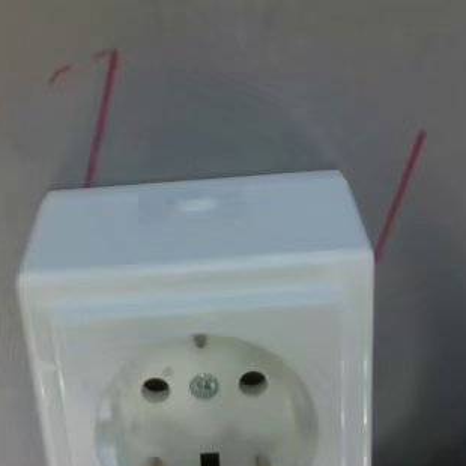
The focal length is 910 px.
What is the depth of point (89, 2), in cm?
17.7
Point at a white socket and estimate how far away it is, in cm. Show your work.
Location: (214, 284)
Edges: (34, 374), (370, 354)
Size in the image = √((370 - 34)² + (374 - 354)²) = 337 px
True size ≈ 5.8 cm
Depth = focal length · true size / size in the image = 910 · 5.8 / 337 = 15.7 cm
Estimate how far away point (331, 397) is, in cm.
15.9
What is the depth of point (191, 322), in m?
0.152
